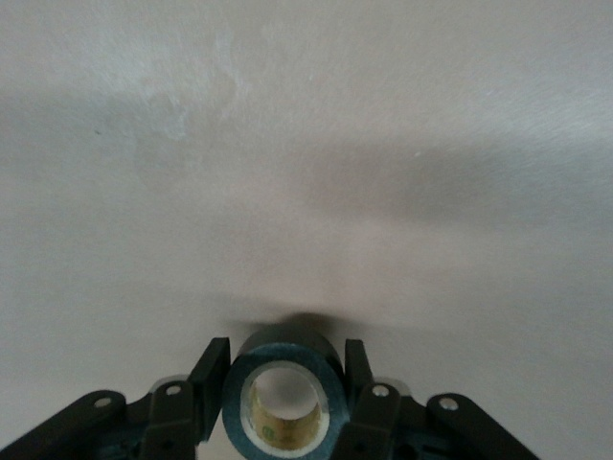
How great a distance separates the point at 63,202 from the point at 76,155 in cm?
2.3

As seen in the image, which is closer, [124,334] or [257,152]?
[257,152]

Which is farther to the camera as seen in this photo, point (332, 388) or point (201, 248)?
point (201, 248)

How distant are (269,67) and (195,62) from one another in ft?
0.097

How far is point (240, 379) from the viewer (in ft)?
0.454

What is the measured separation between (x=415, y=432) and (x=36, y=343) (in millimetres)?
189

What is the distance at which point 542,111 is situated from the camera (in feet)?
0.449

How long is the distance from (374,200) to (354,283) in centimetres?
3.7

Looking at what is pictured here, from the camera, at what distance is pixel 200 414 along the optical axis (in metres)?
0.120

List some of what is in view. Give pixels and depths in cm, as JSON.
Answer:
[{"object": "dark tape roll", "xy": [284, 402], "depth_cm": 18.2}]

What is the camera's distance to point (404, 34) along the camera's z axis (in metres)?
0.135

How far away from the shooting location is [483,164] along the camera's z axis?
14.4 centimetres

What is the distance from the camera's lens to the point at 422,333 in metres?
0.165

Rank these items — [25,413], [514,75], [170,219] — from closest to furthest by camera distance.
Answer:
[514,75], [170,219], [25,413]

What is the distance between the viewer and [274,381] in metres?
0.179

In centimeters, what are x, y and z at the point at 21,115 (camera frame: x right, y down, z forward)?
(-12.3, -5.1, 15.7)

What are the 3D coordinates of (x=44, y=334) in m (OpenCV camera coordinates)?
(-0.134, 0.051, 0.186)

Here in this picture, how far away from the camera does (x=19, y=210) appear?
169mm
